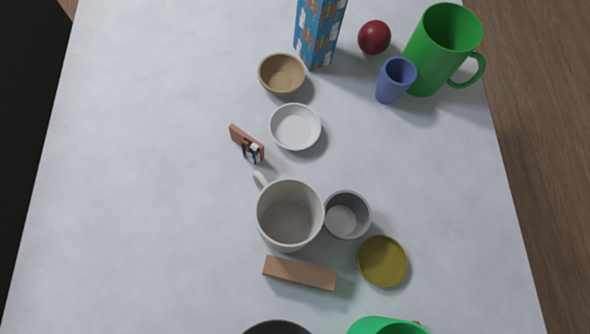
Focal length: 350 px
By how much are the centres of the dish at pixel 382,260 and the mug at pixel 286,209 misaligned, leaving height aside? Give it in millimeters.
153 mm.
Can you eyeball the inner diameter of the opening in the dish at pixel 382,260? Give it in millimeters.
72 mm.
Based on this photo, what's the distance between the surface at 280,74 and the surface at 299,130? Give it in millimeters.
119 mm.
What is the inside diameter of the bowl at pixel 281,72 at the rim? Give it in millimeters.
75 mm.
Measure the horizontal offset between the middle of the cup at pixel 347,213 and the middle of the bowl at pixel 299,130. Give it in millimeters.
170 mm.
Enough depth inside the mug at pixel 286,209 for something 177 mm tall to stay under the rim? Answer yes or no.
No.
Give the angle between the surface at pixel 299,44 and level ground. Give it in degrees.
90°.
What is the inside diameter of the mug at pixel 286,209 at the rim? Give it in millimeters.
85 mm.
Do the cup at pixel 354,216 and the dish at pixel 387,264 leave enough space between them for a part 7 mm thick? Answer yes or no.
Yes.
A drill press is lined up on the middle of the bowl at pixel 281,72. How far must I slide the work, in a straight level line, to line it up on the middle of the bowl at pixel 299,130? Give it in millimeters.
101 mm.
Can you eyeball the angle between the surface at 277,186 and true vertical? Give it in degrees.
1°.
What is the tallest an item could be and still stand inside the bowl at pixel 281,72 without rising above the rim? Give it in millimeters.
29 mm.
